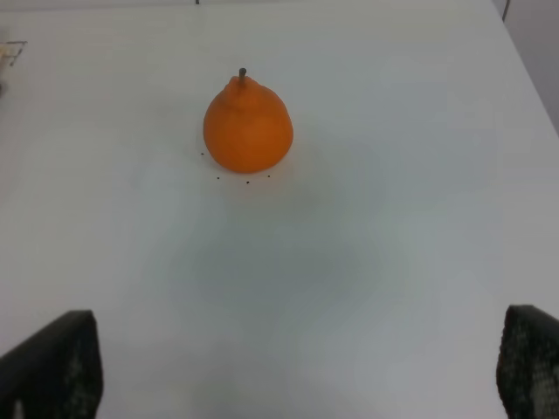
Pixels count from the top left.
Q1. What is the depth value of the point at x=155, y=109?
A1. 58.0 cm

Q2. what is distance of the point at x=337, y=76 to the camera
A2. 61.5 cm

Q3. What's the extra depth of the point at x=132, y=340 beyond the point at x=520, y=339?
A3. 27.5 cm

Q4. Of the two, the point at x=148, y=26 and the point at x=342, y=314, which is closest to the camera?
A4. The point at x=342, y=314

Q5. Kindly provide the distance between the point at x=148, y=26 and the point at x=155, y=109.
A5. 17.0 cm

Q6. Distance of the point at x=490, y=313 from the lens?
A6. 40.7 cm

